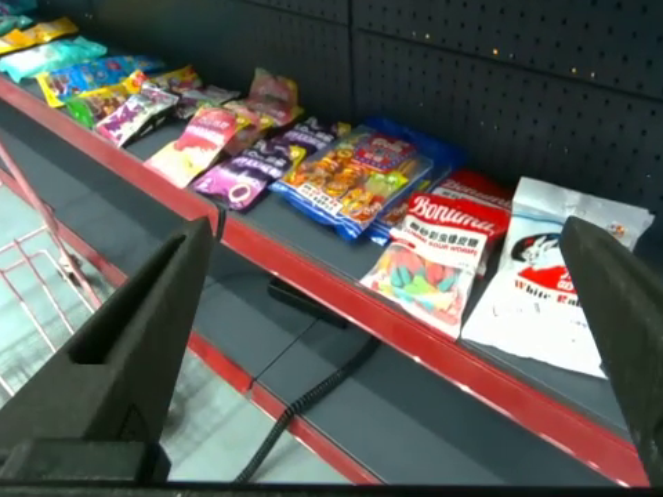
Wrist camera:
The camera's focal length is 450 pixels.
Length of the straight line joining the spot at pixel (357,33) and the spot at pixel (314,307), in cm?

They're about 55.2 cm apart.

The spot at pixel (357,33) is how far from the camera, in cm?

About 69.6 cm from the camera.

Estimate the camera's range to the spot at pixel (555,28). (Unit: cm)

It's roughly 51.6 cm from the lens.

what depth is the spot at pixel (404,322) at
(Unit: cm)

It's about 50.5 cm away.

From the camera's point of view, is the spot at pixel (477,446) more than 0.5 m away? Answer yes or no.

yes

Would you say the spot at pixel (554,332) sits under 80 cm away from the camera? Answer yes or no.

yes

